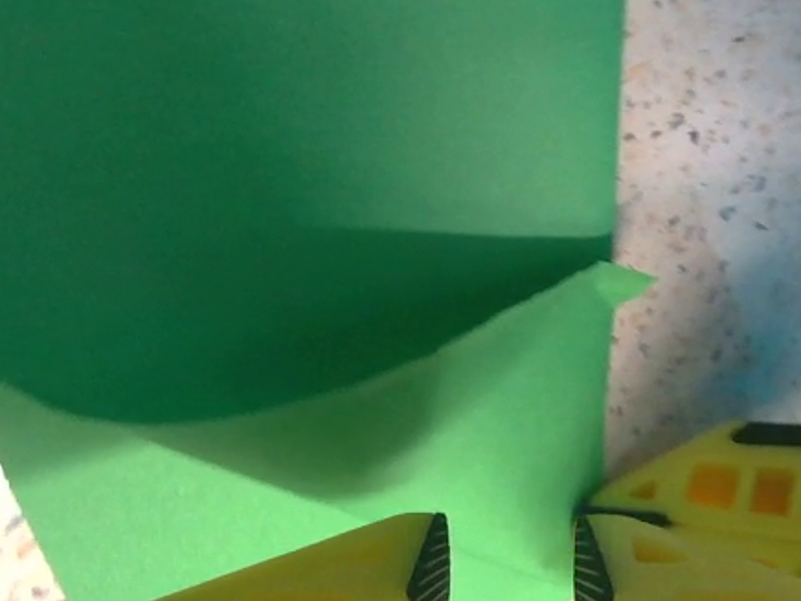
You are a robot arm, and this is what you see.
Ignoring left-right and up-down, how far ahead of the fingers along the gripper's axis is the green sheet at x=267, y=107 (cm)? Number only.
2.5
Looking down from my wrist, is the green paper at x=173, y=506 off to my left? Write 1 for yes and 0 for no.
1
What is the projected distance from the fingertips to the green paper at x=173, y=506 along the approach direction (cm)? Number only.
1.2
Which way, and how far, should the hand shift sideways to be centered on the green sheet at x=267, y=107 (cm)?
3.2 to the left
